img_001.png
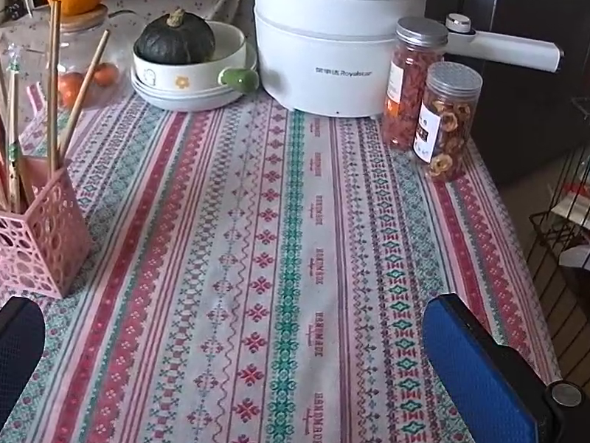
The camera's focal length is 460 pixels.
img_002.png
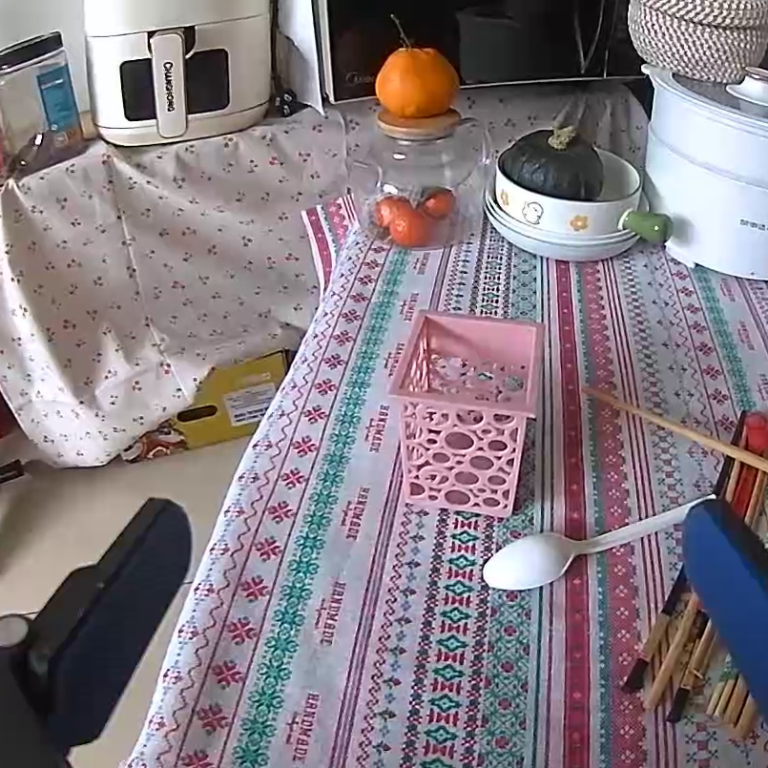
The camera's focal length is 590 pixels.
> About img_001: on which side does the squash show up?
left
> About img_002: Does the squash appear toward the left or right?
right
